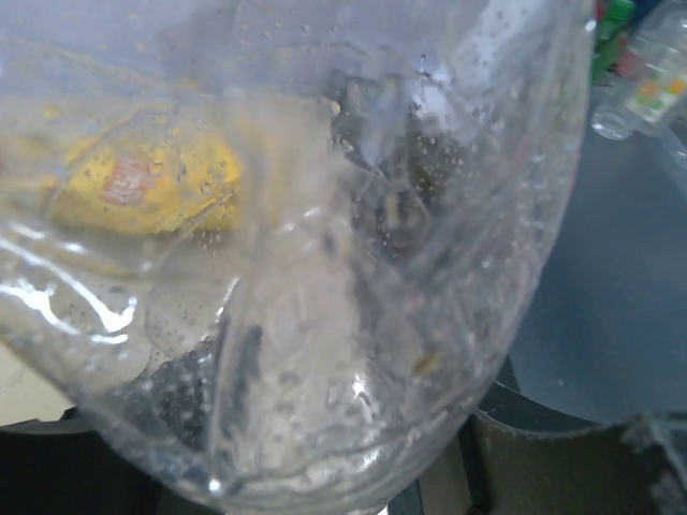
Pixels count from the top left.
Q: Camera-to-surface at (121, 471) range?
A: Approx. 2.4 inches.
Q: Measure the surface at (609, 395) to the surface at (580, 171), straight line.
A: Approx. 13.3 inches.
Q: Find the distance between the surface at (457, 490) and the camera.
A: Approx. 3.0 inches.
